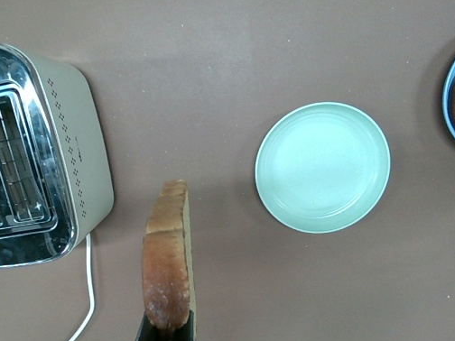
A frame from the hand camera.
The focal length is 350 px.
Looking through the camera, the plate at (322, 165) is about 53.8 cm away.
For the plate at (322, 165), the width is 19.8 cm.
